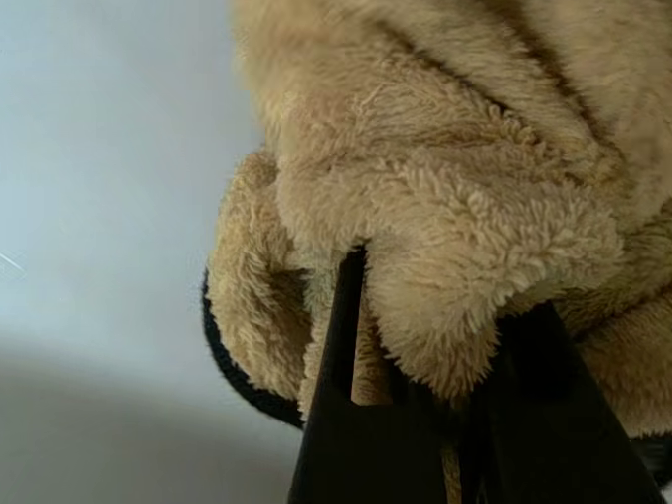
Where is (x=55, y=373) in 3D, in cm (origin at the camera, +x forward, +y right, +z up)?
(19.5, -8.2, -3.5)

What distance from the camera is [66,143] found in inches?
6.09

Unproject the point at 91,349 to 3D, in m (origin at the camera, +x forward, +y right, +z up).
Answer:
(0.181, -0.066, -0.026)

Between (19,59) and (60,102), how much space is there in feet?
0.040

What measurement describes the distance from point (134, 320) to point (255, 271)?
0.069 metres

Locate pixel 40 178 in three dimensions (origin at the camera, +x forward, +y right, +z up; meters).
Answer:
(0.160, -0.071, 0.018)

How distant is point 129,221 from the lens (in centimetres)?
16.2

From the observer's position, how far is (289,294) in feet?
0.400

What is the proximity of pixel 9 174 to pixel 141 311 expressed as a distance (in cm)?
4.6

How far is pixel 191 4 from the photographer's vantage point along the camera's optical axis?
13.7 centimetres

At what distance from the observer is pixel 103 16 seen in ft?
0.459

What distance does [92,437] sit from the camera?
0.193 m

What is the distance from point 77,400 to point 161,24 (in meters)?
0.114

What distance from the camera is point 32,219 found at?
0.165 meters

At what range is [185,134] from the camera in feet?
0.492

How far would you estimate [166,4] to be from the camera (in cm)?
13.7

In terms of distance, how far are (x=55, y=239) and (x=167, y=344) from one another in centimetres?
4.0
